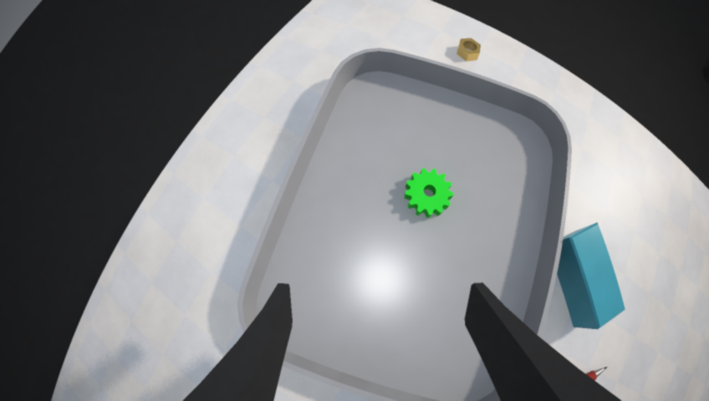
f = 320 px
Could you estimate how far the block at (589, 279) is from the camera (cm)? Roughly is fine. 16 centimeters.
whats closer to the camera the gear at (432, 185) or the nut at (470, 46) The gear.
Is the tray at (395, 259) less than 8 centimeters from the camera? No.
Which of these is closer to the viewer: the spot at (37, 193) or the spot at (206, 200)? The spot at (206, 200).
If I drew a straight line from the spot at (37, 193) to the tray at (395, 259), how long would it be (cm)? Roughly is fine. 189 centimeters.
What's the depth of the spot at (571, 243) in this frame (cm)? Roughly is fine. 17 centimeters.
